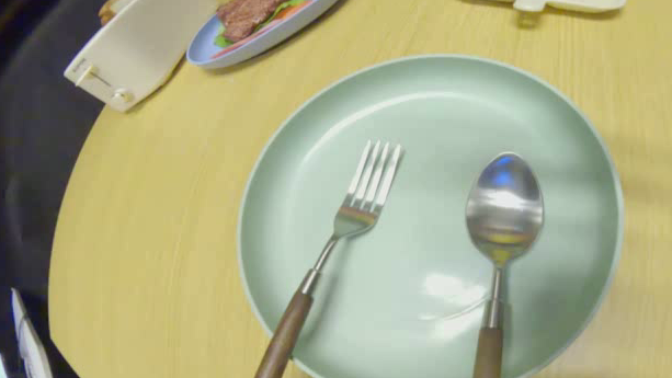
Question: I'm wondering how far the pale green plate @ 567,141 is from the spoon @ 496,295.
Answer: About 3.9 inches

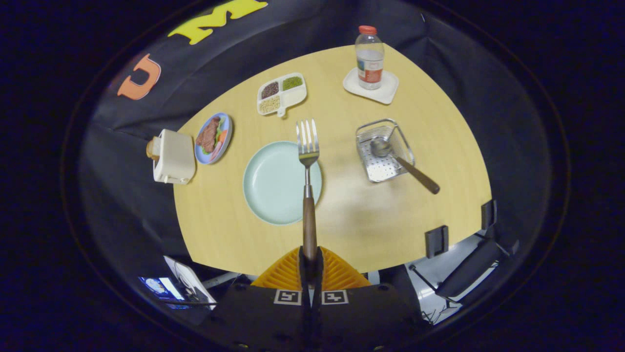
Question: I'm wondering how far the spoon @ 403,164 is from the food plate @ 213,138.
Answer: About 21.7 inches

